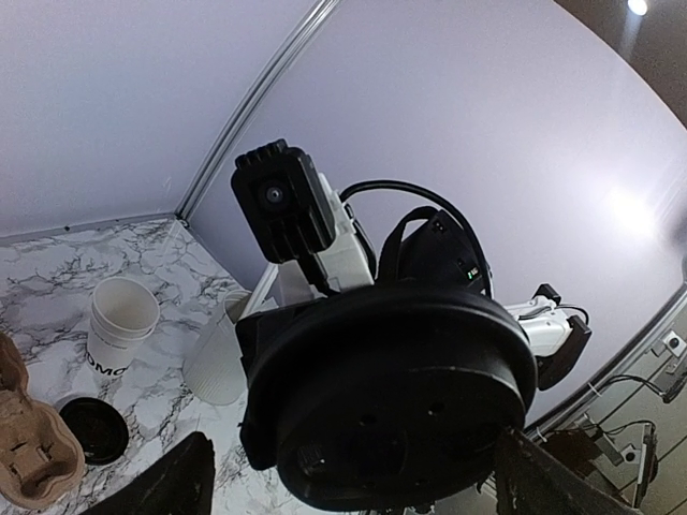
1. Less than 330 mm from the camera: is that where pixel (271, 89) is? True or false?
false
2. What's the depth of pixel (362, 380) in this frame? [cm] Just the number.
7.4
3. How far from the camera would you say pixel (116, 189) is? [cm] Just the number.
61.9
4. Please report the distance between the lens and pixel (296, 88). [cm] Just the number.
75.3
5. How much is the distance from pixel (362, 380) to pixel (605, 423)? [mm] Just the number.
893
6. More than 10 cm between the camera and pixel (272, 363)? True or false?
false
